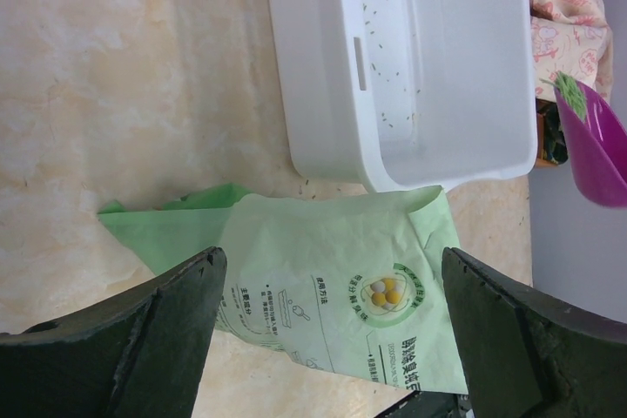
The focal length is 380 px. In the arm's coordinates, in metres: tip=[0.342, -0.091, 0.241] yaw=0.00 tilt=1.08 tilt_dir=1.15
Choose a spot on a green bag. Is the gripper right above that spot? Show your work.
Green bag: pixel (333, 298)
Going straight down, the gripper lands at: (172, 244)
Gap right in the image ≈ 0.053 m
Gap up in the image ≈ -0.030 m
Image right, in the arm's axes = (cos(yaw), sin(yaw)) = (cos(0.00), sin(0.00)) = (1.000, 0.000)
Image up, in the arm's axes = (-sin(yaw), cos(yaw)) = (0.000, 1.000)
Move = gap right * image right + gap up * image up = 0.053 * (1.000, 0.000) + (-0.030) * (0.000, 1.000) = (0.053, -0.030) m
Target = tip + move = (0.342, -0.091) + (0.053, -0.030) = (0.395, -0.121) m
Length of the move = sqrt(0.053^2 + (-0.030)^2) = 0.061 m
Lined up (within 0.02 m)? 0.061 >= 0.02, so no
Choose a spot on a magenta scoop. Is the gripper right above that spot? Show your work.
Magenta scoop: pixel (620, 182)
Going straight down, the gripper lands at: (172, 244)
Gap right in the image ≈ 0.248 m
Gap up in the image ≈ 0.048 m
Image right, in the arm's axes = (cos(yaw), sin(yaw)) = (cos(0.00), sin(0.00)) = (1.000, 0.000)
Image up, in the arm's axes = (-sin(yaw), cos(yaw)) = (0.000, 1.000)
Move = gap right * image right + gap up * image up = 0.248 * (1.000, 0.000) + 0.048 * (0.000, 1.000) = (0.248, 0.048) m
Target = tip + move = (0.342, -0.091) + (0.248, 0.048) = (0.590, -0.043) m
Length of the move = sqrt(0.248^2 + 0.048^2) = 0.253 m
Lined up (within 0.02 m)? 0.253 >= 0.02, so no
